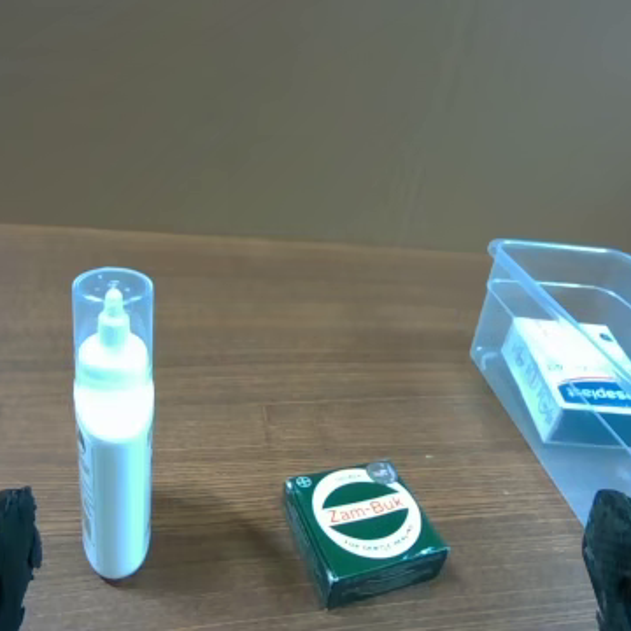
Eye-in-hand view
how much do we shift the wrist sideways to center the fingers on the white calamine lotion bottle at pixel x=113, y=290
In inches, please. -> 2.9in left, approximately.
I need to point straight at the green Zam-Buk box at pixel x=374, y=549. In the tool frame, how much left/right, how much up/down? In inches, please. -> Shift 1.1in right and 5.7in down.
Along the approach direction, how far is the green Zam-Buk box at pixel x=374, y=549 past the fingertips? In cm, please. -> About 12.2cm, forward only.
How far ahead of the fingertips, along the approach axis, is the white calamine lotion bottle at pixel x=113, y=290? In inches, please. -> Around 4.7in forward.
